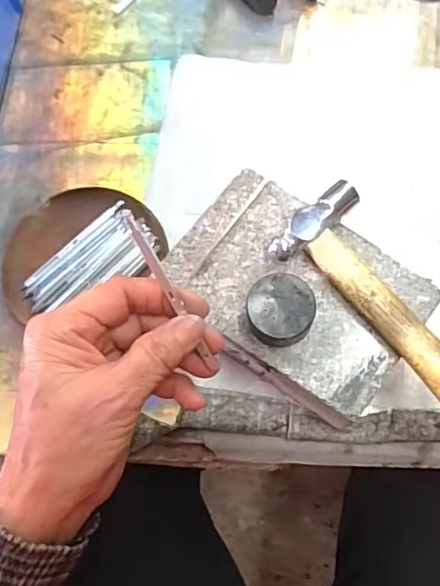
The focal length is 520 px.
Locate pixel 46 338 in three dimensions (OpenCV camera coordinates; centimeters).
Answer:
(-7.8, 2.1, 23.7)

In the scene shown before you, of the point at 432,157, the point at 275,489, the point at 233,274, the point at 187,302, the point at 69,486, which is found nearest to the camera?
the point at 69,486

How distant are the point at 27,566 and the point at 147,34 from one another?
15.84 inches

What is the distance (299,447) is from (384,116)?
26.5 centimetres

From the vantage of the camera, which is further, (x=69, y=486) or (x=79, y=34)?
(x=79, y=34)

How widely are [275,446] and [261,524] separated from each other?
22.11 inches

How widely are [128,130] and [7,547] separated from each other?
12.22 inches

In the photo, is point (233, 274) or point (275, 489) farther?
point (275, 489)

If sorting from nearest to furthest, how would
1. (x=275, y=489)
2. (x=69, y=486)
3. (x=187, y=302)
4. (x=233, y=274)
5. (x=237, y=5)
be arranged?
(x=69, y=486) < (x=187, y=302) < (x=233, y=274) < (x=237, y=5) < (x=275, y=489)

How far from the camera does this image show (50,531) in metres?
0.218

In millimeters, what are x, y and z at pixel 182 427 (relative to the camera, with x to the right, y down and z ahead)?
(-25, 90, 339)

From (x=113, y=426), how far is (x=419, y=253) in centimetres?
26.4

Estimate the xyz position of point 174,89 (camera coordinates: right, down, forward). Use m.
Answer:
(-0.035, -0.160, 0.421)

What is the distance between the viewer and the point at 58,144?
427 millimetres

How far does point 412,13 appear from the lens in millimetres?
433

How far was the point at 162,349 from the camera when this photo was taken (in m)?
0.244

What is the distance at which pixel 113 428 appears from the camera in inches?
8.79

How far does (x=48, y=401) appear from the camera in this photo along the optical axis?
222mm

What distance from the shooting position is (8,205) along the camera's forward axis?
412mm

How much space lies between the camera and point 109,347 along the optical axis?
0.857 ft

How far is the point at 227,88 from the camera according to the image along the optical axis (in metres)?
0.425

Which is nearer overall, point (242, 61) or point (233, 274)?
point (233, 274)

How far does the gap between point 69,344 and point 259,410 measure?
14.9 centimetres
